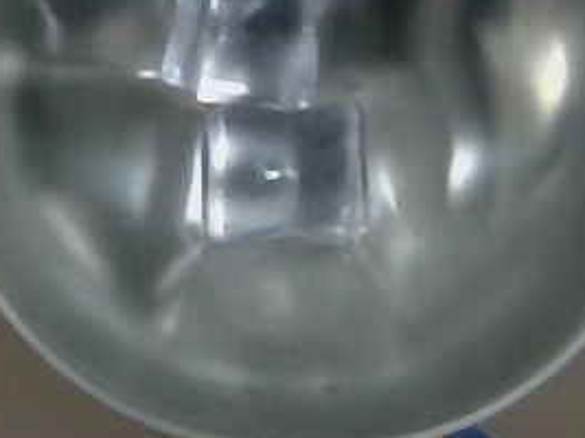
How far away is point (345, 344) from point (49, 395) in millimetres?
223

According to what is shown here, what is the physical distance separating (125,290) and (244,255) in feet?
0.059

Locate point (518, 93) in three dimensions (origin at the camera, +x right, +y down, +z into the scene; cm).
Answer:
(3.5, -2.0, 15.8)

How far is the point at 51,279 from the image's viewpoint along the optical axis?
0.140 m

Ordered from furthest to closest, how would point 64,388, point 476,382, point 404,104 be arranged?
point 64,388
point 404,104
point 476,382

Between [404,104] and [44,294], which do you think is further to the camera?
[404,104]

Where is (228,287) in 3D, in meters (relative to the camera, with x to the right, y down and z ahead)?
(-0.009, 0.010, 0.145)

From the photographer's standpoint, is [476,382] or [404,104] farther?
[404,104]

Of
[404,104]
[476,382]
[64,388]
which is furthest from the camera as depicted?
[64,388]

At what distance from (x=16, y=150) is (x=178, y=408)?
1.79 inches

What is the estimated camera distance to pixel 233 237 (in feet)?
0.492

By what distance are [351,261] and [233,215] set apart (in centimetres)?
1.9

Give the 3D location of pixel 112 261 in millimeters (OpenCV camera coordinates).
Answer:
(-26, 6, 144)

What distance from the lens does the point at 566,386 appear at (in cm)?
36.0

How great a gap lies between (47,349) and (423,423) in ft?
0.161

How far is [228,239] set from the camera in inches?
5.89

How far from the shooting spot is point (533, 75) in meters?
0.159

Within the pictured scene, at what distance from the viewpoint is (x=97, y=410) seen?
0.343 meters

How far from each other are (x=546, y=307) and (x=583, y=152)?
0.085 ft

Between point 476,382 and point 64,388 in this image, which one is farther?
point 64,388

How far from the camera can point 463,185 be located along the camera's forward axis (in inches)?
6.06

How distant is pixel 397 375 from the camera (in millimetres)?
136

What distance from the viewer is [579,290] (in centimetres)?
14.5
